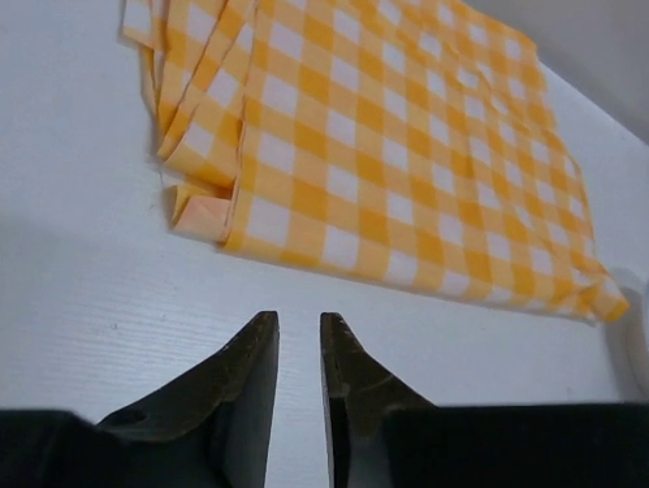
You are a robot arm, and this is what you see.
The image puts the point at (359, 322) at a depth of 33 cm.
The image puts the point at (582, 208) at a depth of 55 cm.
The extra depth of the point at (541, 211) over the point at (319, 292) is 18 cm.
Along the camera's viewing axis, the point at (141, 443) is 4 cm out.
The depth of the point at (298, 310) is 31 cm.
